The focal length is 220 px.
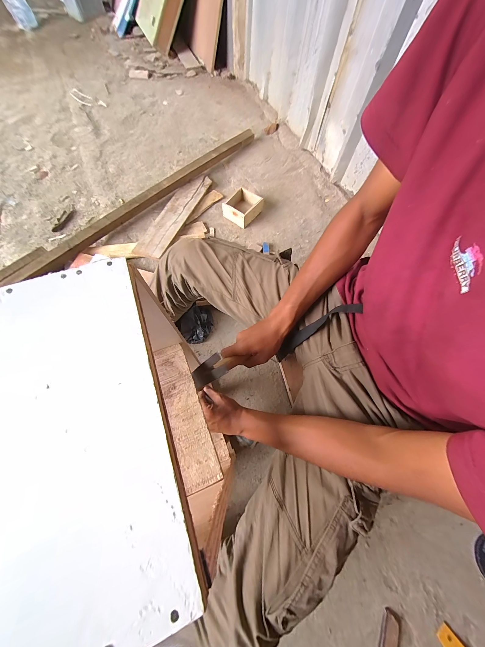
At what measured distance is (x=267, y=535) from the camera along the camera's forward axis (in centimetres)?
34.4

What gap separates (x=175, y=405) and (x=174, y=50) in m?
2.372

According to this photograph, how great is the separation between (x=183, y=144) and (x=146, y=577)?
1587 mm

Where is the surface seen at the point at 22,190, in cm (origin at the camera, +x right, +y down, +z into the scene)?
(-103.5, -62.7, 105.6)

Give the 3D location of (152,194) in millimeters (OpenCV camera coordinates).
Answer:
(-386, -556, 968)

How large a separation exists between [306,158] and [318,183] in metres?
0.185

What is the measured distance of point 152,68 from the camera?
4.915 ft

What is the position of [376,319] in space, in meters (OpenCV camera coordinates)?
(0.173, -0.005, 0.289)

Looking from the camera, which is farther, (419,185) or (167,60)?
(167,60)

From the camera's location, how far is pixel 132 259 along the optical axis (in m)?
0.903

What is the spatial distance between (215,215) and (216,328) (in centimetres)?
54.1

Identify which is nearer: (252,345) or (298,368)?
(252,345)

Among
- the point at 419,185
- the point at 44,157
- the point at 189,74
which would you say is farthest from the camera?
the point at 189,74

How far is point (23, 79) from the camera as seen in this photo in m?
1.430

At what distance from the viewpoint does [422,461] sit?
0.726ft

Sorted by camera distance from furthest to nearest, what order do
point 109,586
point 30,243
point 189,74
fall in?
point 189,74
point 30,243
point 109,586

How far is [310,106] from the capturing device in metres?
1.028

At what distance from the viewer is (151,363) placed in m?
0.157

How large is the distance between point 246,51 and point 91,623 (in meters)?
2.176

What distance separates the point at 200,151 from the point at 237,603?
63.51 inches

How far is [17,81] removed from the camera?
1.419 meters

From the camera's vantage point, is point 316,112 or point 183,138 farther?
point 183,138

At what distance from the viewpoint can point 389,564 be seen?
1.701 feet
